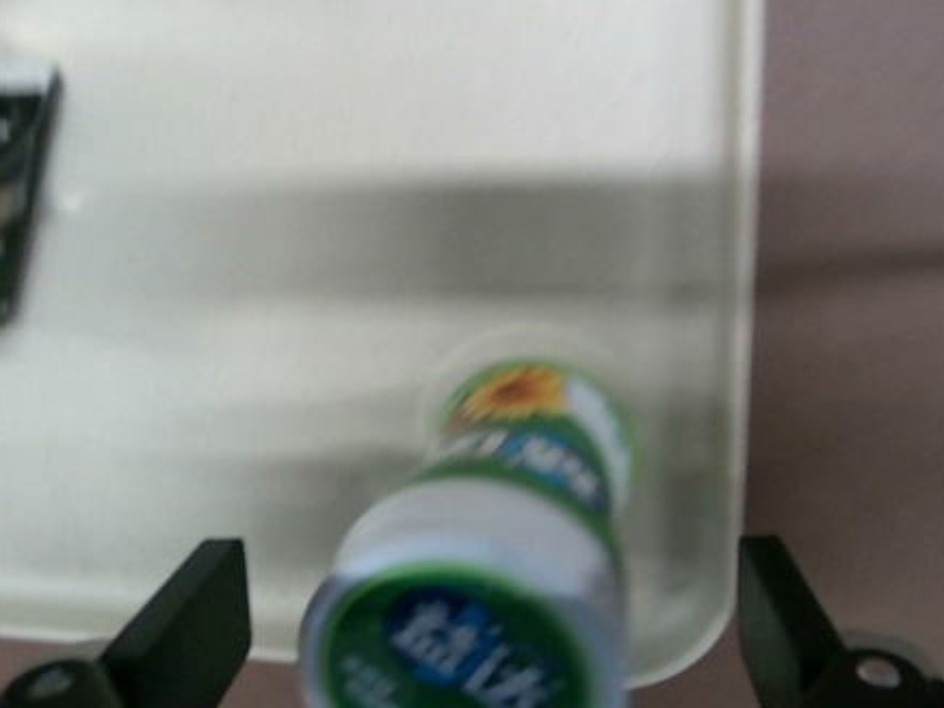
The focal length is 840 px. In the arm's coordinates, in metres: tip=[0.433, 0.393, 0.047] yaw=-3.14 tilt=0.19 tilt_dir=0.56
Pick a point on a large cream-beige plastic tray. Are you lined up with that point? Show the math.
Large cream-beige plastic tray: at (410, 61)
Where the gripper would land: (500, 545)
Error right in the image ~ -0.032 m
Error up in the image ~ 0.088 m
Image right, in the arm's axes = (cos(yaw), sin(yaw)) = (cos(-3.14), sin(-3.14)) = (-1.000, -0.002)
Image up, in the arm's axes = (-sin(yaw), cos(yaw)) = (0.002, -1.000)
Move = error right * image right + error up * image up = -0.032 * (-1.000, -0.002) + 0.088 * (0.002, -1.000) = (0.032, -0.088) m
Target = tip + move = (0.433, 0.393) + (0.032, -0.088) = (0.465, 0.305) m
Distance to move = sqrt(0.032**2 + (-0.088)**2) = 0.094 m
Lined up (within 0.02 m)? 0.094 >= 0.02, so no
